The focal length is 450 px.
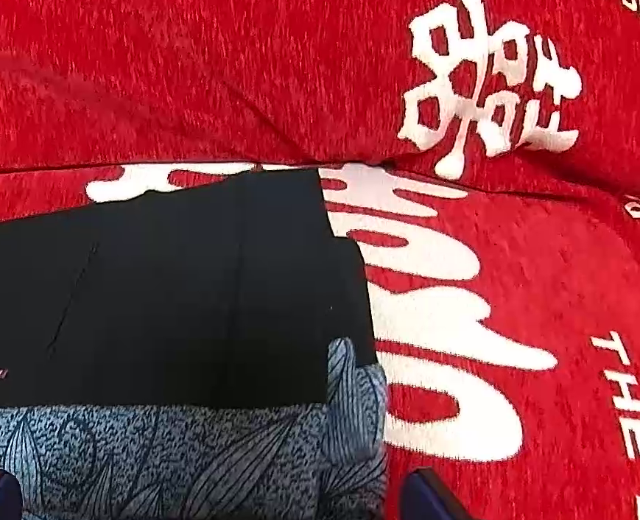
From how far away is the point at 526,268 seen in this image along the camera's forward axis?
1.083ft

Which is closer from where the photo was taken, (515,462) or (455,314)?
(515,462)

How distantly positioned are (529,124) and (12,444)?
0.429 metres

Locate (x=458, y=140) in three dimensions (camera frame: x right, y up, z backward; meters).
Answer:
(0.128, 0.110, -0.391)

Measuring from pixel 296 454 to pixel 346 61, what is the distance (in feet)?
0.999

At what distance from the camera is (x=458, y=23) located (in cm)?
33.1

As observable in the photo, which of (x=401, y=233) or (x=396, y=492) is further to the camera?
(x=401, y=233)

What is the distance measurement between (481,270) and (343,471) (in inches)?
8.58

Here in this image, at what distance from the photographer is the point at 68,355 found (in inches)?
6.58

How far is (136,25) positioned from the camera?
0.305 meters

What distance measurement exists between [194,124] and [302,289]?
21.9 cm

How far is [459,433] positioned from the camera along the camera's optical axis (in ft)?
0.712

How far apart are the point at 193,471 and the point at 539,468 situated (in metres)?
0.181

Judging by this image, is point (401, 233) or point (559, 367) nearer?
point (559, 367)

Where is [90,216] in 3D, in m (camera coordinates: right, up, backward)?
(-0.132, 0.029, -0.243)

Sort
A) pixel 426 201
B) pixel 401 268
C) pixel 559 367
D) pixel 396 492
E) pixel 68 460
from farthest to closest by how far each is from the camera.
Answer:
pixel 426 201 > pixel 401 268 > pixel 559 367 > pixel 396 492 > pixel 68 460

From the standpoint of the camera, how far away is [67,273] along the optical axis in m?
0.208

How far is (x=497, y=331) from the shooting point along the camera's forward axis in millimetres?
274

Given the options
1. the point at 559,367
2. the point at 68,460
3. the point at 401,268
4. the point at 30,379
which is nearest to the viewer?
the point at 68,460

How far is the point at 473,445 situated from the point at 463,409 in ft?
0.071

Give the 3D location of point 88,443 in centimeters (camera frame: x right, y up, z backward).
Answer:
(-8.1, -6.4, -13.7)

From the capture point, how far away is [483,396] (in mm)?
235

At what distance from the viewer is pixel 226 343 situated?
176 mm
